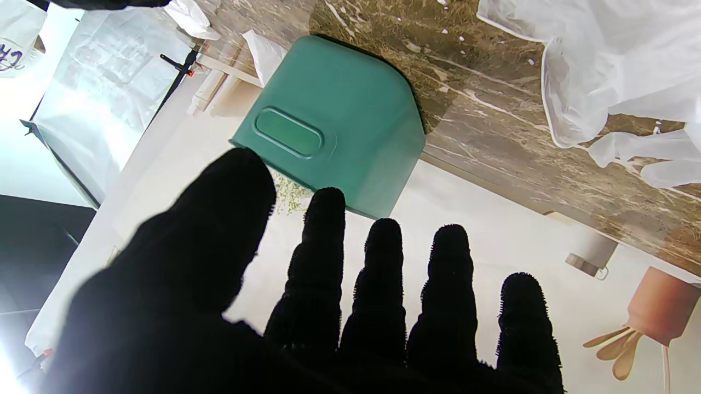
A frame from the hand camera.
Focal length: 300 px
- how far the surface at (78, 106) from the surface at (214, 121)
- 155.9 cm
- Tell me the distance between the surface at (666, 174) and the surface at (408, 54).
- 21.1 cm
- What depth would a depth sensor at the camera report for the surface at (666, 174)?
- 20.7 cm
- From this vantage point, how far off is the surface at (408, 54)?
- 26.0 cm
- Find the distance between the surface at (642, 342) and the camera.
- 43.7 cm
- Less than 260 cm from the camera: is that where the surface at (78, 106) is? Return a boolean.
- true
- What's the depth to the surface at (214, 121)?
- 96.0 cm
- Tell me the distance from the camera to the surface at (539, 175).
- 35.9 cm
